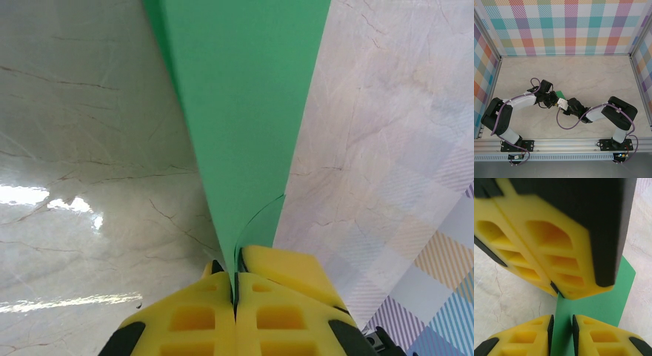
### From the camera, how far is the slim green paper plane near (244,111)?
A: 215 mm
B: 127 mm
B: 127 mm

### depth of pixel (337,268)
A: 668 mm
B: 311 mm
B: 311 mm

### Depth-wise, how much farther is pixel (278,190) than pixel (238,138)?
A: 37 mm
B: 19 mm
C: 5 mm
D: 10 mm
A: 37 mm

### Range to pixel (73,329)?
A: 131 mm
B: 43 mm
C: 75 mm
A: 131 mm

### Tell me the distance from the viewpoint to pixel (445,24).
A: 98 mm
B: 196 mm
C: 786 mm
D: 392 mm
B: 196 mm

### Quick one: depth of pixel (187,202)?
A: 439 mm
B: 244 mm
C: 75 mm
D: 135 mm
D: 135 mm

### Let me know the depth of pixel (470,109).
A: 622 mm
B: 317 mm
B: 317 mm

